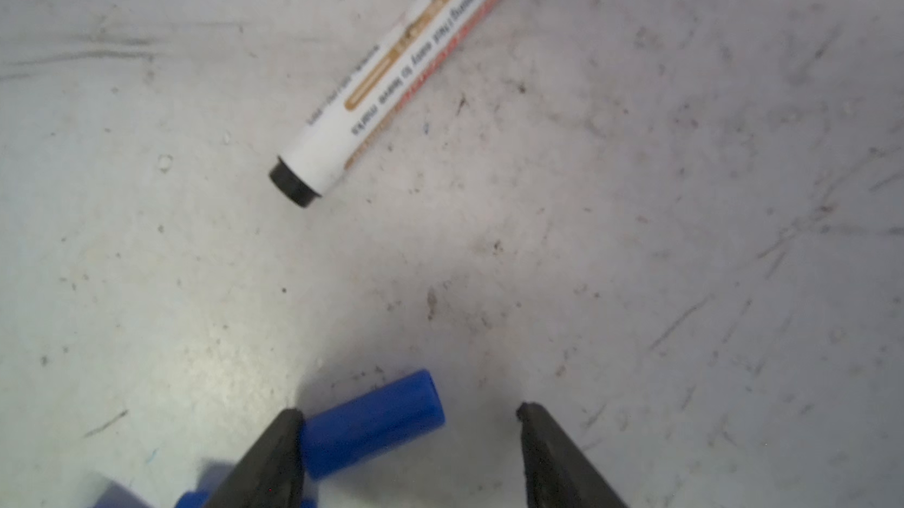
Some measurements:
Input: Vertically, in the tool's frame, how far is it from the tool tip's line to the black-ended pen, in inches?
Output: 3.2 inches up
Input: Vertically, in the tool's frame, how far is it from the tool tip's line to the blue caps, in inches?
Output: 0.2 inches up
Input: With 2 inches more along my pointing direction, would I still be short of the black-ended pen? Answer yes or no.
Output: no
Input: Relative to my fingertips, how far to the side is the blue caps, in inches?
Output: 0.3 inches to the left
